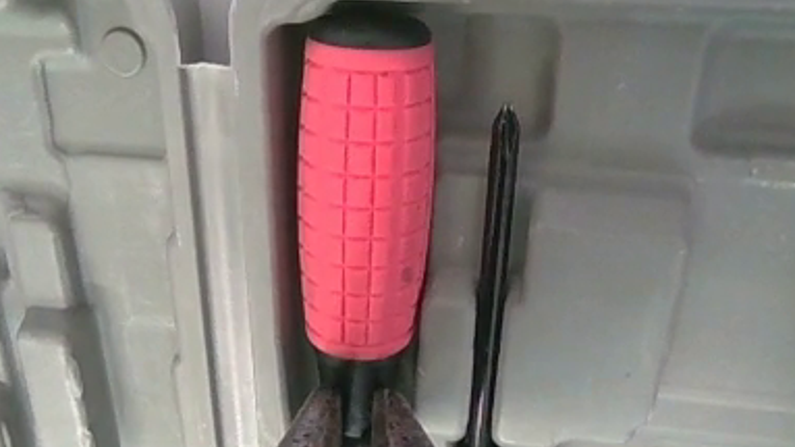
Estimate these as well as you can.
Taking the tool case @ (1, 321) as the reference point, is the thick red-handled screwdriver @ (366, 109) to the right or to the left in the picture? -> Right
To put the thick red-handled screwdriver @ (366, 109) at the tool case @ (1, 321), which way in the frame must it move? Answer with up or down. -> Down
